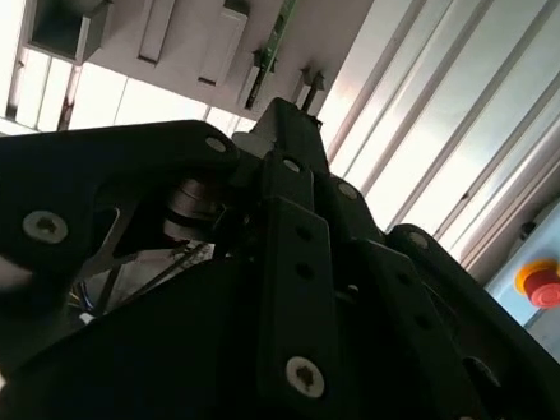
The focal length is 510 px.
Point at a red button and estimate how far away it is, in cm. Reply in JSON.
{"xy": [546, 290], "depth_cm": 37.7}
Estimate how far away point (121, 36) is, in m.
0.342
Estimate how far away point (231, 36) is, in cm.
33.0
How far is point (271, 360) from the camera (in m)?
0.066
